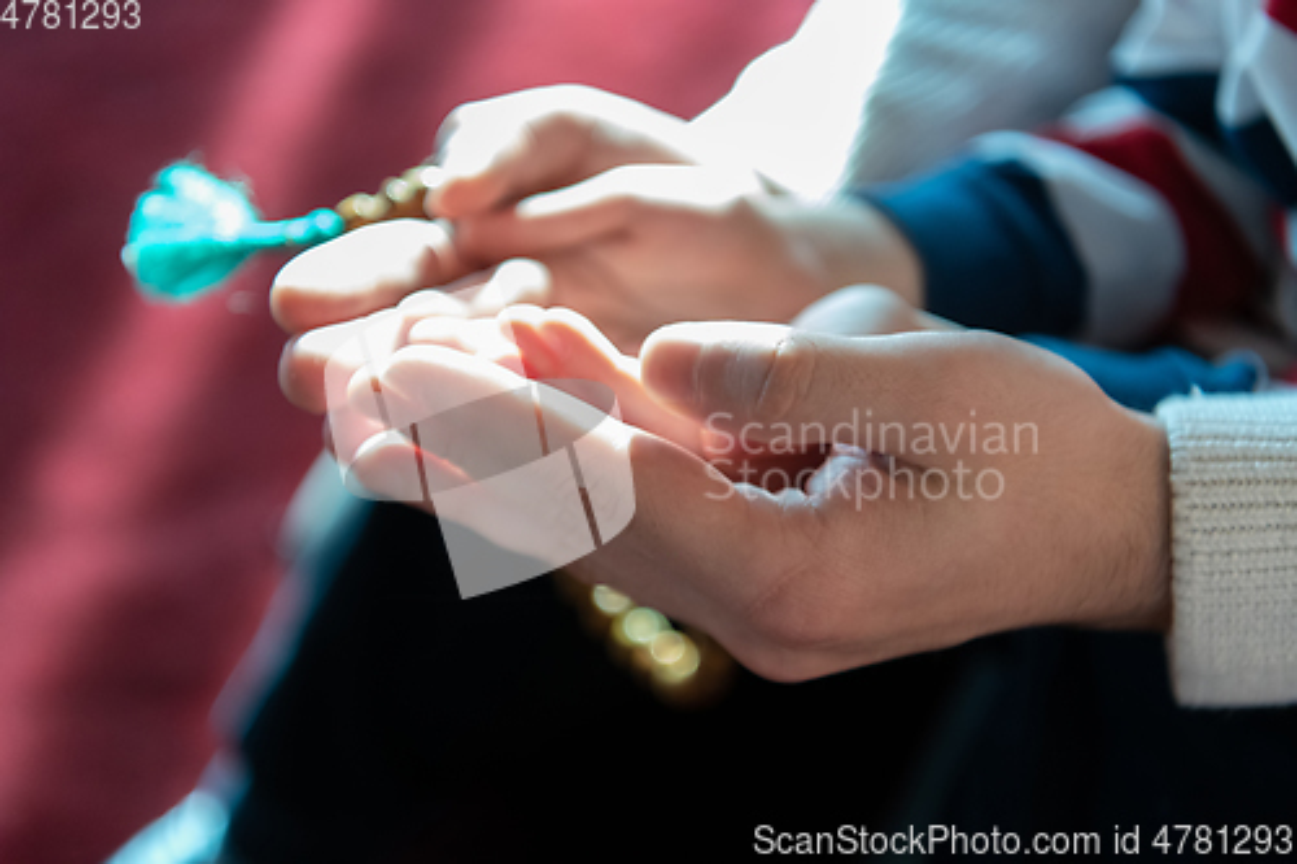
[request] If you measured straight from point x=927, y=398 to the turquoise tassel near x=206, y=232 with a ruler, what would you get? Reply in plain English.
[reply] The distance is about 0.166 m.
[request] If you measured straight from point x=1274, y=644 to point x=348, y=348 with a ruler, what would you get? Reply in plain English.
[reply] The distance is about 0.226 m.
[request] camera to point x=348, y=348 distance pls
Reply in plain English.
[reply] Estimated at 0.283 m.
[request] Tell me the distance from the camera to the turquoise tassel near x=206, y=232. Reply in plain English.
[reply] Estimated at 0.298 m.
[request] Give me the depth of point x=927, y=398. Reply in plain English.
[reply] It's about 0.276 m away.
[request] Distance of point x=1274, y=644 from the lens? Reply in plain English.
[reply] Close to 0.309 m.
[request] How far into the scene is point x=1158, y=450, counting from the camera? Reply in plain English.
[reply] The camera is 0.309 m from point x=1158, y=450.
